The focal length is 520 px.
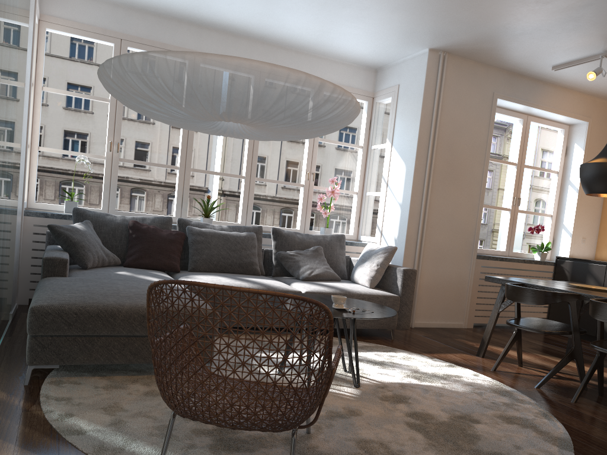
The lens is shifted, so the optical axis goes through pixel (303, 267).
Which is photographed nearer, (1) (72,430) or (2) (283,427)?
(2) (283,427)

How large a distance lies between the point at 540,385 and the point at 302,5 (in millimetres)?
3556

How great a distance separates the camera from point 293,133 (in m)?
3.01

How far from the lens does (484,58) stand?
5263 mm

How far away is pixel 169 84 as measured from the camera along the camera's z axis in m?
2.44

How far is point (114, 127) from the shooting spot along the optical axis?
494 cm

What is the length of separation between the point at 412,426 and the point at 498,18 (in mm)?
3471

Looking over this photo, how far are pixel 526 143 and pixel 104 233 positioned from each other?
187 inches

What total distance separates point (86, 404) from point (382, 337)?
2.88m

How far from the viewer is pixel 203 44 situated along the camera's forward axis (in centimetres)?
519

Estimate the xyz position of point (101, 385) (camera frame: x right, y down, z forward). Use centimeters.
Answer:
(-104, 61, 270)

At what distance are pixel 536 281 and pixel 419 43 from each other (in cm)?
251

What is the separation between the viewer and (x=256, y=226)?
16.6 feet

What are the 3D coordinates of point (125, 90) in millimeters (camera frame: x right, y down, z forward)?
(-900, -892, 2648)

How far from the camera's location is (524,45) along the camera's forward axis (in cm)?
483

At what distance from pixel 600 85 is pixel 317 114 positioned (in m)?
4.55

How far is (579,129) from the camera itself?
6.27 metres

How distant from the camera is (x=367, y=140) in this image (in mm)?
6064

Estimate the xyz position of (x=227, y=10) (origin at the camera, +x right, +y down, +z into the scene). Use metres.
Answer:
(-0.68, -2.32, 4.73)

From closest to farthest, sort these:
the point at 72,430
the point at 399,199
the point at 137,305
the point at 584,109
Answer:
the point at 72,430 → the point at 137,305 → the point at 399,199 → the point at 584,109

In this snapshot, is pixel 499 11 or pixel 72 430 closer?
pixel 72 430

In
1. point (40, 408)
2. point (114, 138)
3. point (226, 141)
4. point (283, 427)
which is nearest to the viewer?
point (283, 427)

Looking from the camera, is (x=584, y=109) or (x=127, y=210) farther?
(x=127, y=210)
